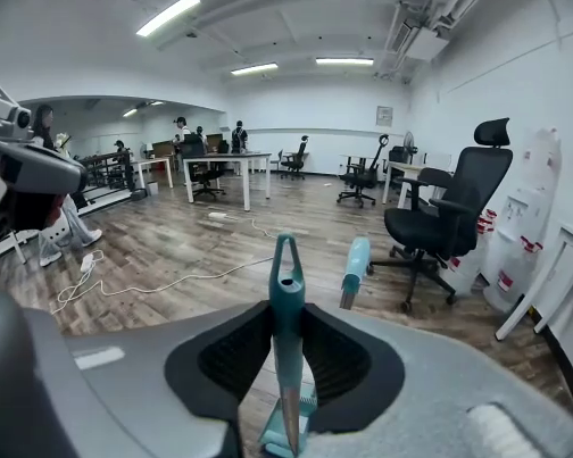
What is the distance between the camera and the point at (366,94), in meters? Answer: Maybe 3.679 m.
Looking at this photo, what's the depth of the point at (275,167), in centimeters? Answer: It's roughly 548.1 cm from the lens.
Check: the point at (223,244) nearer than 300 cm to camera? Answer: yes
